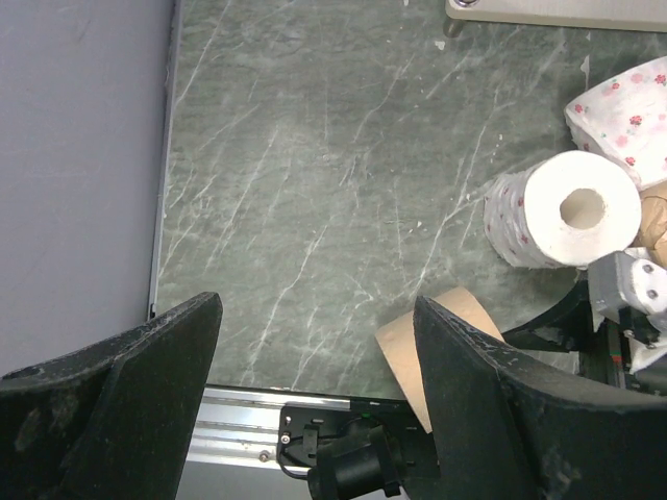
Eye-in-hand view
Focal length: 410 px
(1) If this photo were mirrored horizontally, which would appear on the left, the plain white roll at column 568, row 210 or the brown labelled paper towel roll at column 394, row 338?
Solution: the plain white roll
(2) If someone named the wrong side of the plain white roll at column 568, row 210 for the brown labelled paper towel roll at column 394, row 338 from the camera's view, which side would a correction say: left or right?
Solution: left
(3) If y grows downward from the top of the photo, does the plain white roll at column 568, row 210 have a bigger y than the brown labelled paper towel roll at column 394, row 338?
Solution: no
